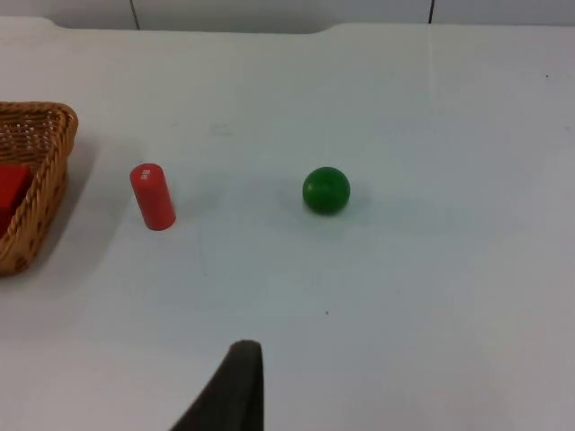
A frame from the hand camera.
> Guess how far the spot at pixel [544, 260] is from the lens. Answer in a sentence.
The camera is 18.6 in from the spot at pixel [544, 260].
> Estimate the camera's range to the spot at pixel [514, 311]. Tell me briefly.
Roughly 17.4 in from the viewpoint.
> Range to the spot at pixel [117, 31]? Answer in a sentence.
I'd estimate 29.3 in.
> Any idea how far the spot at pixel [66, 330] is from the spot at pixel [117, 31]? Tell me briefly.
18.2 in or so.
> hey which is further back, the spot at pixel [65, 223] or the spot at pixel [316, 330]
Answer in a sentence.
I'd go with the spot at pixel [65, 223].
> Give me the range from the camera to the spot at pixel [66, 330]. Tell me briefly.
Roughly 17.6 in.
> Could you estimate how far the spot at pixel [467, 216] is from the camera? Tell me briefly.
Approximately 20.0 in.
